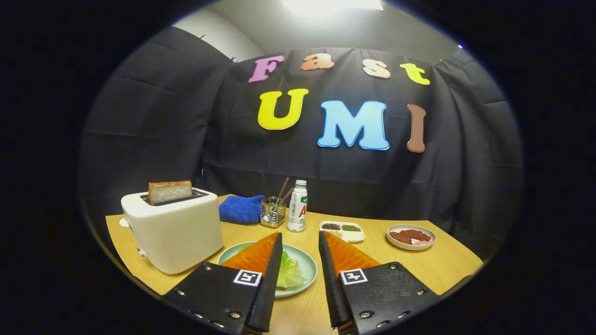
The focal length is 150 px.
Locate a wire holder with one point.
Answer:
[273, 211]

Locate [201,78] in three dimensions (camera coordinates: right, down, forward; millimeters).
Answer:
(-772, -829, 734)

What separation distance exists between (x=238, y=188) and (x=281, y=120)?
53.3 centimetres

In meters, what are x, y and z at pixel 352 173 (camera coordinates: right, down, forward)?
(0.239, 0.001, 0.710)

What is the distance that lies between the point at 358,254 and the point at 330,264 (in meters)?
0.024

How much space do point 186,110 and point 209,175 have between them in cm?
57.4

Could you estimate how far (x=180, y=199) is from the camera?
0.228 meters

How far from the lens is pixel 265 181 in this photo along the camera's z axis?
2.718ft

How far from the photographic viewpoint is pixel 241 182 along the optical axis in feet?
2.852

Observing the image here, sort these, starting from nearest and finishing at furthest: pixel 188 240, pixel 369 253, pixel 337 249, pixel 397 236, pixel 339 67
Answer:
pixel 337 249
pixel 188 240
pixel 369 253
pixel 397 236
pixel 339 67

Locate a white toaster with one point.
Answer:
(172, 230)

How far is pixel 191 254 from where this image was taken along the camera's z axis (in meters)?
0.196

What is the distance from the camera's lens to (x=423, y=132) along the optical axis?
0.614 m

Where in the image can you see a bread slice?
[170, 190]

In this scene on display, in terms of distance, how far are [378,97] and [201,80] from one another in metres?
1.236

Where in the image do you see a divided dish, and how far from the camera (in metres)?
(342, 230), 0.509 metres

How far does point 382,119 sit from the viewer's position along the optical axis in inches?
25.74

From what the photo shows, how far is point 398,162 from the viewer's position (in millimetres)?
656

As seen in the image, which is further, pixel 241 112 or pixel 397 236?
pixel 241 112

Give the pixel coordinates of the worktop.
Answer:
(447, 265)

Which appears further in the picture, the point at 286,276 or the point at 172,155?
the point at 172,155

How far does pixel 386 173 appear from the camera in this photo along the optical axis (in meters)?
0.671

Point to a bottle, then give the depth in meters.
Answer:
(298,206), 0.497 meters
